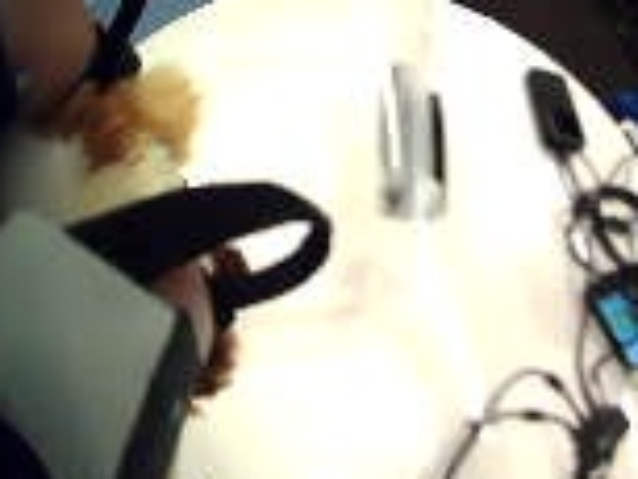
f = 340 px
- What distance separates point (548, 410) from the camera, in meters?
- Its depth is about 0.255 m.
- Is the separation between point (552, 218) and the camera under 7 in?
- No
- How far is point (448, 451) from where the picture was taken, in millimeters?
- 243 mm from the camera.
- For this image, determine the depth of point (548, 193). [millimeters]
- About 325 mm from the camera.
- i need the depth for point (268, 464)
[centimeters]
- It's roughly 22.8 cm from the lens.
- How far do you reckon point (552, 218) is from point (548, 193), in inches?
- That's roughly 1.3 in.
